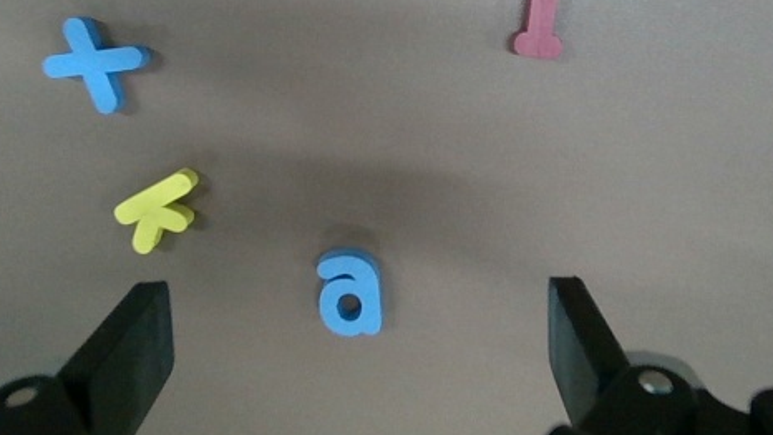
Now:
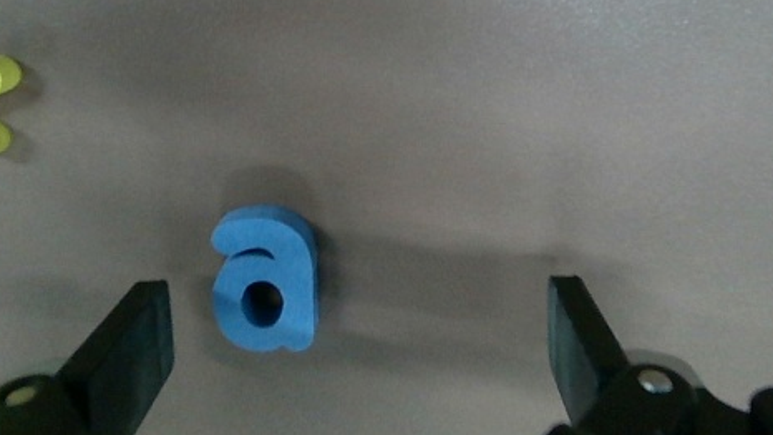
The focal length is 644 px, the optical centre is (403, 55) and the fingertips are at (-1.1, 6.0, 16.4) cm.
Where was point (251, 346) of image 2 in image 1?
[344, 333]
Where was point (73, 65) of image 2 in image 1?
[228, 172]
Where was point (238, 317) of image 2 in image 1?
[335, 316]
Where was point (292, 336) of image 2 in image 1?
[368, 325]
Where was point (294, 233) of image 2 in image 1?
[365, 264]
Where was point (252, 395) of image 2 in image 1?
[346, 364]
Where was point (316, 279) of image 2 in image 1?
[380, 290]
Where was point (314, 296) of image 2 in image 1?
[380, 301]
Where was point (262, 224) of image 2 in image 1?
[346, 260]
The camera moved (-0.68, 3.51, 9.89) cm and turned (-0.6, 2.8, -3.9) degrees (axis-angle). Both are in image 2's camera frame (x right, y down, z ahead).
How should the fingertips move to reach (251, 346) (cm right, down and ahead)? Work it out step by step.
Match in image 1: (344, 333)
Lens distortion: small
Without the rotation = (344, 333) rotated by (0.6, -2.8, 3.9) degrees = (294, 321)
Disparity in x = 294 - 251 = 43 px
Pixels from centre = 294 - 403 = -109 px
Depth = (focal length * move right - pixels from centre * move ahead) / disparity = (644 * (-0.68) - (-109) * 9.89) / 43 = (-437.92 - (-1078.01)) / 43 = 640.09 / 43 = 14.9 cm
Right of the camera = (x - centre x) * depth / focal length = (251 - 403) * 14.9 / 644 = -3.5 cm
Down from the camera = (y - centre y) * depth / focal length = (346 - 55) * 14.9 / 644 = 6.7 cm
From the fingertips = (right, down, depth) - fingertips = (-3.5, 6.7, 14.9) - (-1.1, 6.0, 16.4) = (-2.4, 0.7, -1.5) cm
Between the fingers? maybe
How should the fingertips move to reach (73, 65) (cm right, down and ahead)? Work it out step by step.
Match in image 1: (228, 172)
Lens distortion: small
Without the rotation = (228, 172) rotated by (0.6, -2.8, 3.9) degrees = (187, 153)
Disparity in x = 187 - 73 = 114 px
Pixels from centre = 187 - 403 = -216 px
Depth = (focal length * move right - pixels from centre * move ahead) / disparity = (644 * (-0.68) - (-216) * 9.89) / 114 = (-437.92 - (-2136.24)) / 114 = 1698.32 / 114 = 14.9 cm
Right of the camera = (x - centre x) * depth / focal length = (73 - 403) * 14.9 / 644 = -7.6 cm
Down from the camera = (y - centre y) * depth / focal length = (65 - 55) * 14.9 / 644 = 0.2 cm
From the fingertips = (right, down, depth) - fingertips = (-7.6, 0.2, 14.9) - (-1.1, 6.0, 16.4) = (-6.5, -5.8, -1.5) cm
Between the fingers? no
